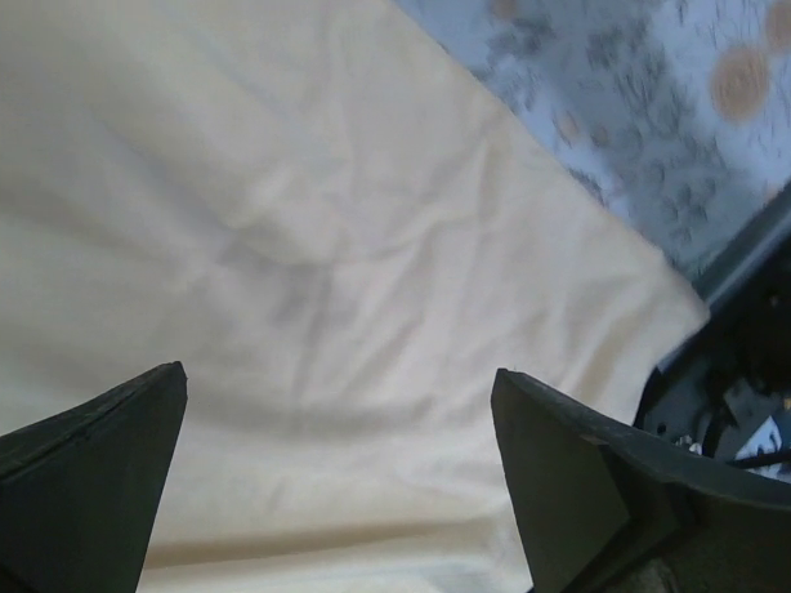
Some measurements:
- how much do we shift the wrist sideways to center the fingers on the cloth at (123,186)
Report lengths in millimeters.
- left 79 mm
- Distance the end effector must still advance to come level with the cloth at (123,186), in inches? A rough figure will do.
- approximately 3 in
